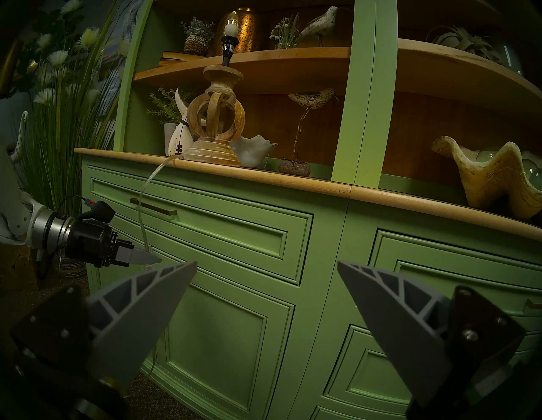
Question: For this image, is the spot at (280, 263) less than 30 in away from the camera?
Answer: Yes

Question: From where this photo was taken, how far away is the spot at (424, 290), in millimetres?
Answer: 64 mm

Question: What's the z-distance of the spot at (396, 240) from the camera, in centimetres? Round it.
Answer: 30 cm

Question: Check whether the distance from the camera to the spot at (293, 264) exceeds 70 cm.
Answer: No

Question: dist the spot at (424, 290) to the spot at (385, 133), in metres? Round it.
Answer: 0.43 m

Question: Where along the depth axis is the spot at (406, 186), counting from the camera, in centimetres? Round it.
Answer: 64 cm

